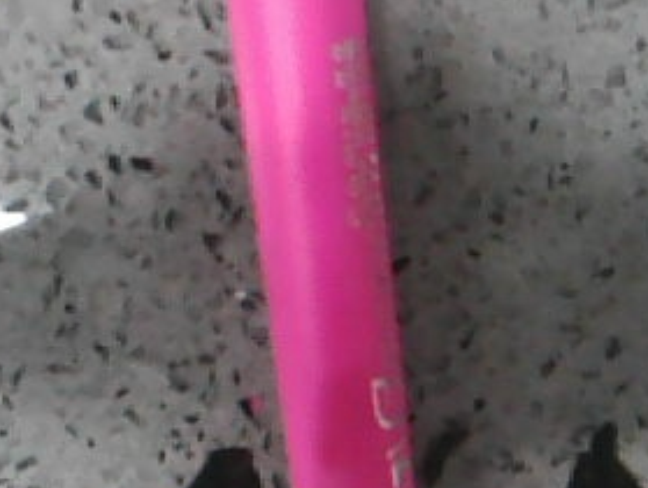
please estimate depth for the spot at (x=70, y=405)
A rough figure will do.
0.15 meters
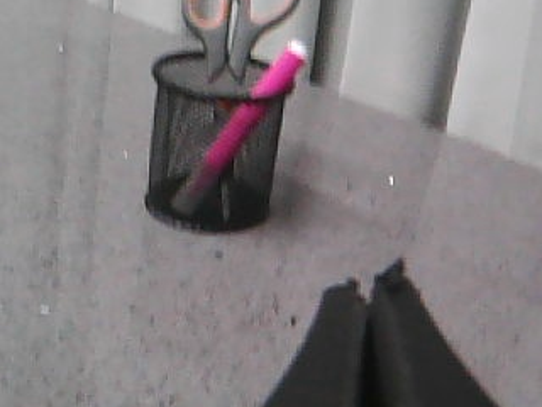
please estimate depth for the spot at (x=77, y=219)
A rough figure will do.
0.53 meters
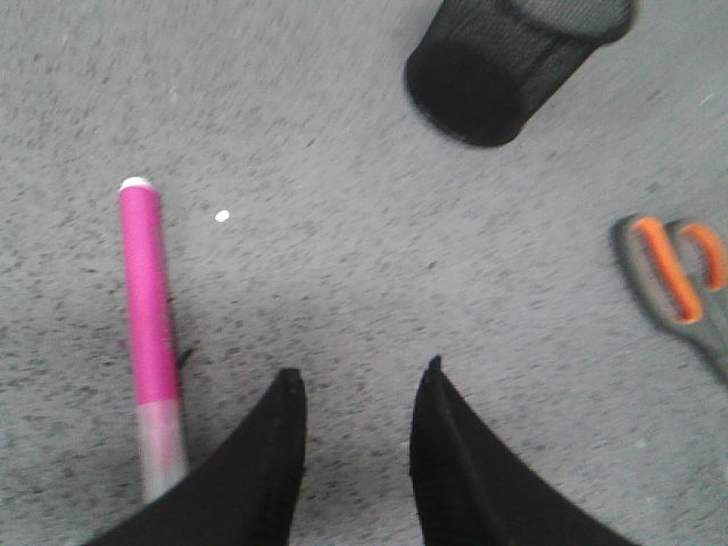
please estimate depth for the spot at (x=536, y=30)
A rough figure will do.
0.25 meters
